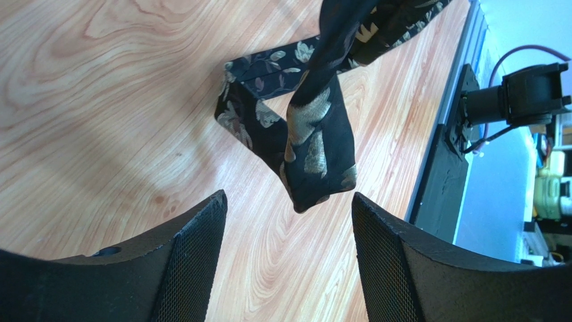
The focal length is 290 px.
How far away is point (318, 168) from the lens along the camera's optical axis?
0.393 feet

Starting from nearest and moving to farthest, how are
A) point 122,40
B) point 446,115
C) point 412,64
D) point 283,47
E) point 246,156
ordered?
point 122,40
point 246,156
point 283,47
point 412,64
point 446,115

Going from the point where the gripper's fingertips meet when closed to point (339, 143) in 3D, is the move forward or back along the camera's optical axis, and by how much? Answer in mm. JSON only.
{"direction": "back", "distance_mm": 30}

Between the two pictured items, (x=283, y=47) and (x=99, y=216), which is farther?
(x=283, y=47)

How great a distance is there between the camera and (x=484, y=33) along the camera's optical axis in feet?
2.231

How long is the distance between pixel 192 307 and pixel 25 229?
0.392 feet

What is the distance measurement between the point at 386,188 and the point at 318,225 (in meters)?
0.129

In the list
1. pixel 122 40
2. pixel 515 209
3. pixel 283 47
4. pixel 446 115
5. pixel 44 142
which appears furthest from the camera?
pixel 515 209

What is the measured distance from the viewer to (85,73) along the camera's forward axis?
0.173m

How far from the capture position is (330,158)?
120 mm

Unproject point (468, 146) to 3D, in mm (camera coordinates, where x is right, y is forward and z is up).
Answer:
(336, 542, 34)

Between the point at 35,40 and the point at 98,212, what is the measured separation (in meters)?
0.102

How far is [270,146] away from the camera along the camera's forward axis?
18.0 centimetres

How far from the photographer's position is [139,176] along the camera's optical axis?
188mm

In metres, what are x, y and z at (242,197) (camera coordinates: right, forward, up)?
(-0.038, 0.237, -0.027)

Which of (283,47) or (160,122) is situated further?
(283,47)

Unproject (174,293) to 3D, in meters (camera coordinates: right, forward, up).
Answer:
(-0.033, 0.083, -0.037)

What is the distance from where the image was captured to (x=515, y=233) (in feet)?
2.419

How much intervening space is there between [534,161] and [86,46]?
118.9cm

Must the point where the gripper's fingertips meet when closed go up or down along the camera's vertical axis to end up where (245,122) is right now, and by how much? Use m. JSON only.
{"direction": "up", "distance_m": 0.046}

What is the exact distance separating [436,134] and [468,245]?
0.215 meters

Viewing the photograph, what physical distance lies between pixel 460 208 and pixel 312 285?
14.30 inches

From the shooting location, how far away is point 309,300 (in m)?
0.276

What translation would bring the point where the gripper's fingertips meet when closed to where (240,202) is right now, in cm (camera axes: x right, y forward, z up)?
(-3.9, 8.6, -1.2)

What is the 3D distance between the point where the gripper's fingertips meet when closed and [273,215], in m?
0.110

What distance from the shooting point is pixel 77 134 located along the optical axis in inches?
6.65

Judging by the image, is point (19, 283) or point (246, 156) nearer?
point (19, 283)
